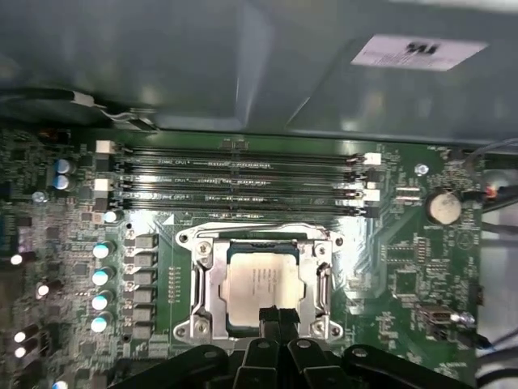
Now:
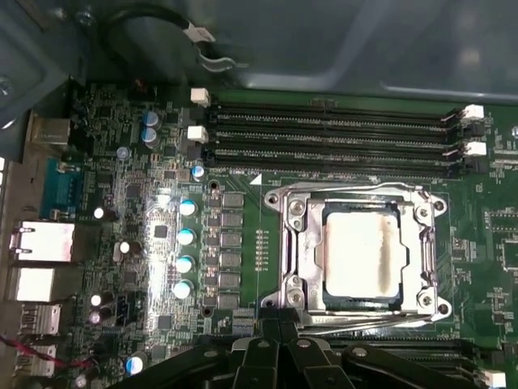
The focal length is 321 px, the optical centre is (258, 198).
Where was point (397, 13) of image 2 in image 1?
[270, 96]
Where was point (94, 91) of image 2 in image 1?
[6, 133]
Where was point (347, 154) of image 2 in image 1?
[254, 195]
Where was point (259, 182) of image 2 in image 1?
[171, 222]
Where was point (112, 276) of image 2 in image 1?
[38, 311]
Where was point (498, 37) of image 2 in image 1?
[375, 111]
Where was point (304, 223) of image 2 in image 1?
[211, 261]
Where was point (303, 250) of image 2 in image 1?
[209, 286]
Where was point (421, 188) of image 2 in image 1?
[322, 227]
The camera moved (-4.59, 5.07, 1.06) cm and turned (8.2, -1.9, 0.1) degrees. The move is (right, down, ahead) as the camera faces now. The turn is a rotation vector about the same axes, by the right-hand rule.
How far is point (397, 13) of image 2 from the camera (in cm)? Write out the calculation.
In image 1: (270, 96)
Lens distortion: small
With the camera's turn undone = (270, 96) rotated by (-8.2, 1.9, -0.1) degrees = (280, 145)
Shift in y = 145 - 13 = 132 px
Pixels from centre = 145 - 198 = -53 px
Depth = (focal length × move down - pixels from centre × move ahead) / shift = (321 × 5.07 - (-53) × 1.06) / 132 = (1627.47 - (-56.18)) / 132 = 1683.65 / 132 = 12.8 cm
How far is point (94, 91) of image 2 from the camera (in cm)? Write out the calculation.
In image 1: (6, 133)
Lens distortion: small
With the camera's turn undone = (6, 133) rotated by (-8.2, 1.9, -0.1) degrees = (27, 181)
Shift in y = 181 - 91 = 90 px
Pixels from centre = 181 - 198 = -17 px
Depth = (focal length × move down - pixels from centre × move ahead) / shift = (321 × 5.07 - (-17) × 1.06) / 90 = (1627.47 - (-18.02)) / 90 = 1645.49 / 90 = 18.3 cm
